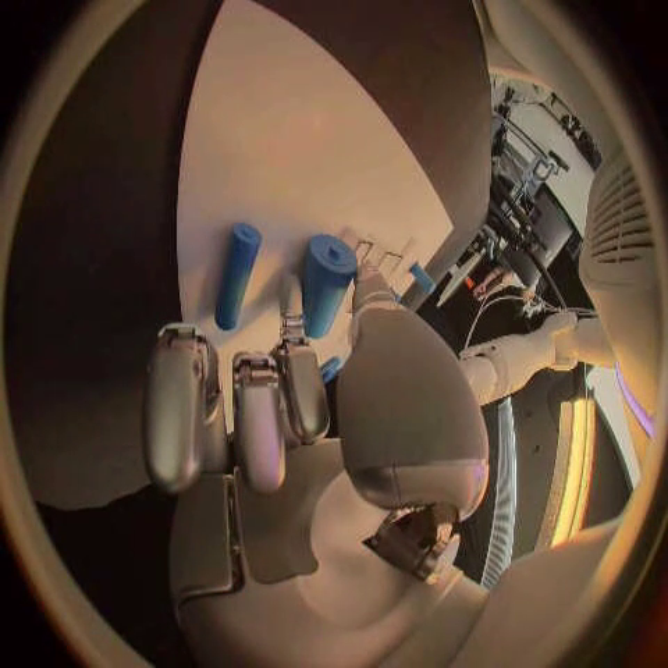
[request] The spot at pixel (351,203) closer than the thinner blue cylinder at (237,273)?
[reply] no
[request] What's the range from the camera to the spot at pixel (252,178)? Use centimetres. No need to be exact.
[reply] Its depth is about 7 centimetres.
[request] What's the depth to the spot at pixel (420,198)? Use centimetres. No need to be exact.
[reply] About 16 centimetres.
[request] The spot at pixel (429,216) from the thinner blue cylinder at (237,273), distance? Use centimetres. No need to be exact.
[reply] approx 23 centimetres
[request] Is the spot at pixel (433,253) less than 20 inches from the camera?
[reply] yes
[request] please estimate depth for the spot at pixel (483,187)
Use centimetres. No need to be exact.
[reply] 26 centimetres.
